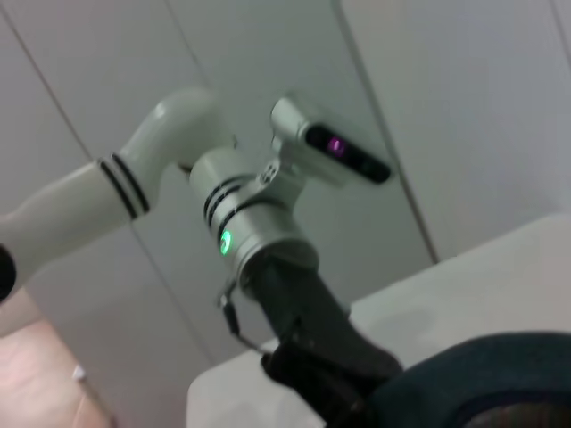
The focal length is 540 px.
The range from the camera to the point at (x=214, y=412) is 0.68m.
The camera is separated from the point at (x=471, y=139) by 0.87m.
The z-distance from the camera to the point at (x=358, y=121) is 1.32m.
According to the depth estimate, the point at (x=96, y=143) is 1.32m from the camera.
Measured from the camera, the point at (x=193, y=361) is 1.59m away.
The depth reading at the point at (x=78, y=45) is 1.24m.
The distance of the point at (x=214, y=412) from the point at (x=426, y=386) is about 0.49m.
